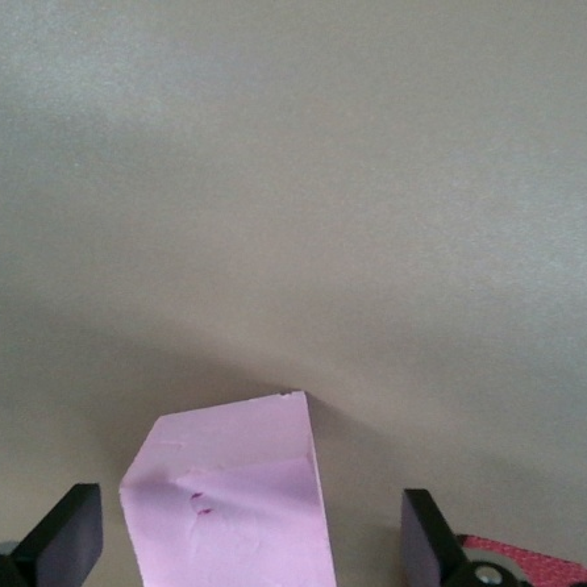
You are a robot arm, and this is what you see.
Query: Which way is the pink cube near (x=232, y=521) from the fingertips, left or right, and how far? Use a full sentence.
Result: The TCP must translate sideways to align with the pink cube near (x=232, y=521), by 0.6 centimetres to the left.
